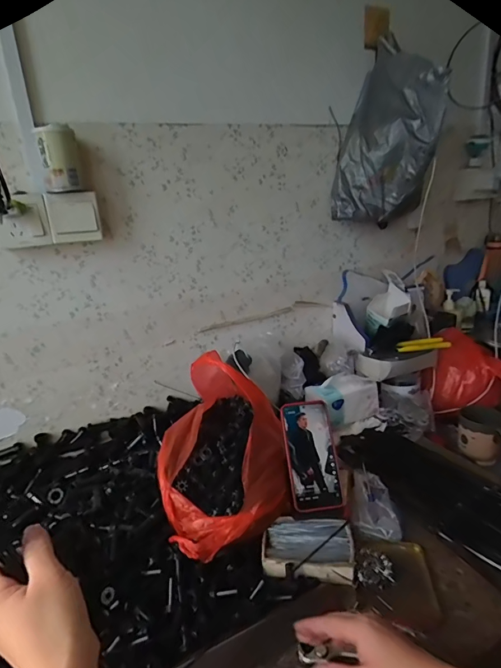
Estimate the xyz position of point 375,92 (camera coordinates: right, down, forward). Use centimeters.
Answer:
(27.9, -53.8, 87.4)

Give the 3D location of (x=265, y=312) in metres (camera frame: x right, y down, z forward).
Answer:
(0.037, -0.055, 0.982)

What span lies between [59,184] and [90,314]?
0.25m

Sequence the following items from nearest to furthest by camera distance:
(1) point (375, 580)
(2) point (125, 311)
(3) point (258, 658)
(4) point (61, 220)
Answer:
(3) point (258, 658) → (1) point (375, 580) → (4) point (61, 220) → (2) point (125, 311)

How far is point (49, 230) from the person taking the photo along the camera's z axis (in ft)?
2.27

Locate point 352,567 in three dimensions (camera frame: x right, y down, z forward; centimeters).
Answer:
(14.0, 32.1, 53.0)

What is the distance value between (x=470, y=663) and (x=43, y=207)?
890 millimetres

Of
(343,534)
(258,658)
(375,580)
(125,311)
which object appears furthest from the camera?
(125,311)

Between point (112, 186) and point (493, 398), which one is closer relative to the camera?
point (112, 186)

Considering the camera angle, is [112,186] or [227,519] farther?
[112,186]

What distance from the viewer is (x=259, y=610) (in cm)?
49.3

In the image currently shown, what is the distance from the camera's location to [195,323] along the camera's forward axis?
90.8 cm

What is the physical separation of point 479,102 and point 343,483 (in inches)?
49.99

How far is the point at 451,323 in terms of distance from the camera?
113.4cm

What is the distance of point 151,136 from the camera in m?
0.77

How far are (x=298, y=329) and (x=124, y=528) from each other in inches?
25.77

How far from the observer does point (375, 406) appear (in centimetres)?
90.3

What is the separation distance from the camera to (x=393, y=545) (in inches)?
22.74

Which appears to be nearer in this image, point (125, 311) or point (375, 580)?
point (375, 580)

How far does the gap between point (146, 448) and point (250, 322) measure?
39.1cm

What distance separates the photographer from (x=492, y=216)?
122.3cm

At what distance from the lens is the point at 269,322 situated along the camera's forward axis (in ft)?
3.29

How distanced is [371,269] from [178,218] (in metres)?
0.57
